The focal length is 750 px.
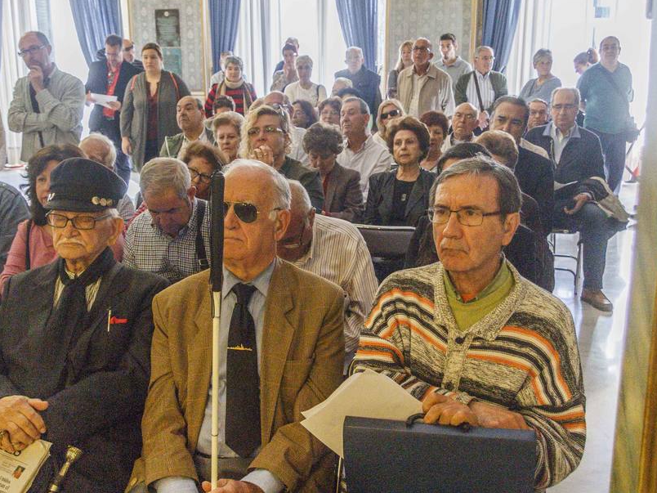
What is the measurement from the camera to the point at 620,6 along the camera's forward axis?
9.54 m

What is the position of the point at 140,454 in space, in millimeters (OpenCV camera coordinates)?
(-502, 557, 1972)

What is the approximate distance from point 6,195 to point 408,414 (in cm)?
224

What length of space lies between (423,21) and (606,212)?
18.3 ft

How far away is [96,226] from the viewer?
2.01 meters

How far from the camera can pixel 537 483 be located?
1602mm

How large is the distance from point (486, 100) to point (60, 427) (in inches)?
275

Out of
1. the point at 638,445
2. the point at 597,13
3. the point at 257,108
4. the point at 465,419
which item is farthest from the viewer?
the point at 597,13

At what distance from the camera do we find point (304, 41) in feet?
34.9

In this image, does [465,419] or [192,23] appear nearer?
[465,419]

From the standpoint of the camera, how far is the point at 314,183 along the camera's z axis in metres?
3.82

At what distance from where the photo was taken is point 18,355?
6.45 feet

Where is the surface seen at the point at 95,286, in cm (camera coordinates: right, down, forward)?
(-64, 11, 202)

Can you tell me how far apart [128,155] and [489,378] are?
534 centimetres

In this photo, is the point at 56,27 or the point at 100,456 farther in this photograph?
the point at 56,27

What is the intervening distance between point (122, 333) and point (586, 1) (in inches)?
364

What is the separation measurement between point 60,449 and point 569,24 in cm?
946

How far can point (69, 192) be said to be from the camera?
199 centimetres

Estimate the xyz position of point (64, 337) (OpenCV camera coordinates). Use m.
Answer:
(-0.71, 0.24, 1.97)

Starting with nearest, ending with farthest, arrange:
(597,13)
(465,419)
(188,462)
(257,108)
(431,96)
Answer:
(465,419) < (188,462) < (257,108) < (431,96) < (597,13)

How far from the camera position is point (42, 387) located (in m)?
1.93

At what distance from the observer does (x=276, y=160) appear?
12.6 feet

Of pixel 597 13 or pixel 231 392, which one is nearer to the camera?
pixel 231 392
